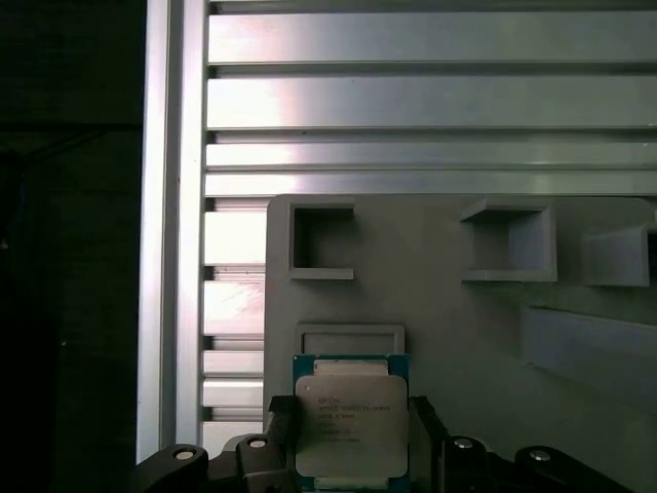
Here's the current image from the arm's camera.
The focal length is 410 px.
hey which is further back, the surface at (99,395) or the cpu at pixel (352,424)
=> The surface at (99,395).
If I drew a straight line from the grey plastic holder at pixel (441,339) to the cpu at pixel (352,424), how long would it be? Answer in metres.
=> 0.092 m.
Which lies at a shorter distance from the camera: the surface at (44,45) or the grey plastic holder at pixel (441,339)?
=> The grey plastic holder at pixel (441,339).
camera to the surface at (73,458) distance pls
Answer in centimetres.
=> 103.9 cm.
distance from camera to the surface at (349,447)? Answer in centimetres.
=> 15.0 cm.
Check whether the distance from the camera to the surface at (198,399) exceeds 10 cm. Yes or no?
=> Yes.
